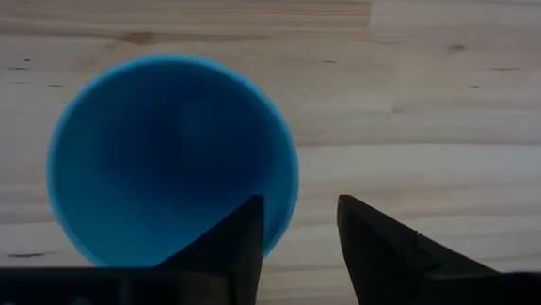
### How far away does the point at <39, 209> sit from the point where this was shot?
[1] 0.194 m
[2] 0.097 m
1

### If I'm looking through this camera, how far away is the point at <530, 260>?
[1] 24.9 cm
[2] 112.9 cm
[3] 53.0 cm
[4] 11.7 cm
1

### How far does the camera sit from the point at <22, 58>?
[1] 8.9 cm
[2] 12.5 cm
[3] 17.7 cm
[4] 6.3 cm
3

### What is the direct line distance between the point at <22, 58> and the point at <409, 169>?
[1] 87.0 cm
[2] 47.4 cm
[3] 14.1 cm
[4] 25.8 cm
4

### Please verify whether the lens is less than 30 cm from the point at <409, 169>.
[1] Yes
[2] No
1

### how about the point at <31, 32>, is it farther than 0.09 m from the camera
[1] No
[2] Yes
2

